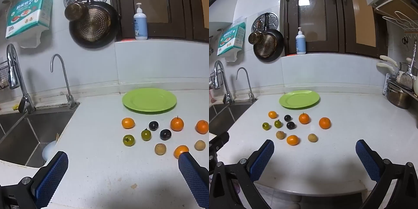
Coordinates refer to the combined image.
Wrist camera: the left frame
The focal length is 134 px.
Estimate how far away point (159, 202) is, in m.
0.196
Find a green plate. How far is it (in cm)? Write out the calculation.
Pixel: (149, 100)
Edges: (121, 101), (176, 101)
Size in the image = 176 - 121 = 55 px
True size ≈ 21.8 cm
Distance = focal length * true size / size in the image = 134 * 21.8 / 55 = 53.1 cm
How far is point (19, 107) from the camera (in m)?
0.517
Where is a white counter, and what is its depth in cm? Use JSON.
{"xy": [103, 173], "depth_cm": 26.6}
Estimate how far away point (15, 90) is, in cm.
65.4
